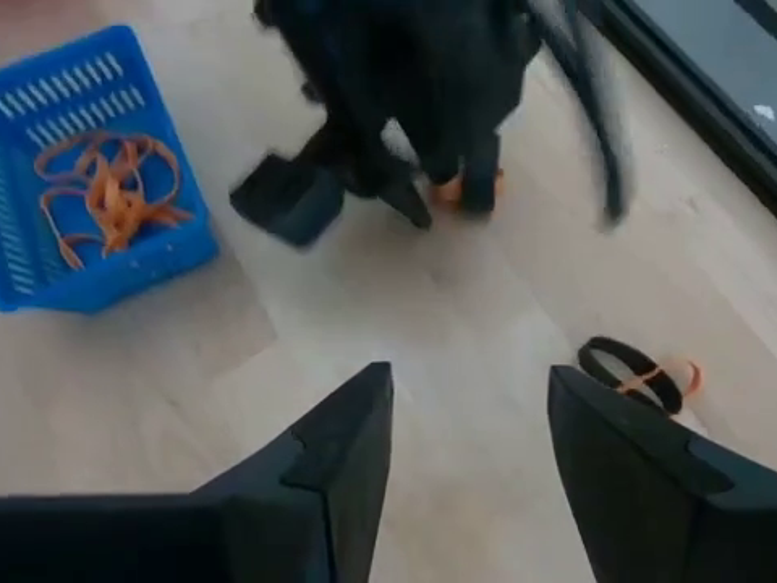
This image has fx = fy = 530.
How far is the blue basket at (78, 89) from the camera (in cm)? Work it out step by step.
Physical size ~ 15.1 cm
Opposite edges: (25, 61), (115, 300)
Apparent size = sqrt((115 - 25)**2 + (300 - 61)**2) = 255 px
Distance from the camera = focal length * physical size / apparent size = 530 * 15.1 / 255 = 31.4 cm
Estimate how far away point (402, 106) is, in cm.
23.3
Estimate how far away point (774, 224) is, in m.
0.32
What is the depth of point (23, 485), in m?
0.29
